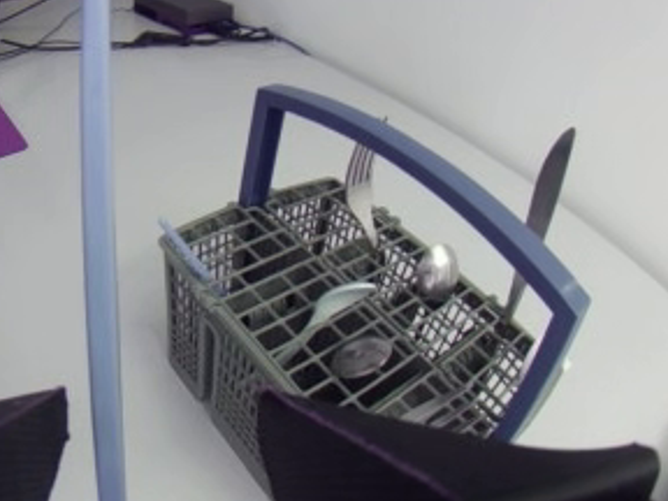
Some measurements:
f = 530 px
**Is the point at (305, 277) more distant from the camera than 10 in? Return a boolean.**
True

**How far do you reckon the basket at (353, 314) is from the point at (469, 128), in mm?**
584 mm

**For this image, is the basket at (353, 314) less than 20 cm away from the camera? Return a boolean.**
False

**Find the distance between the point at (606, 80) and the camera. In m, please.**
0.597 m

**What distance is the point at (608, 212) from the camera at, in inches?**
26.0 in

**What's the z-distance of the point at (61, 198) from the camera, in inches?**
20.0 in

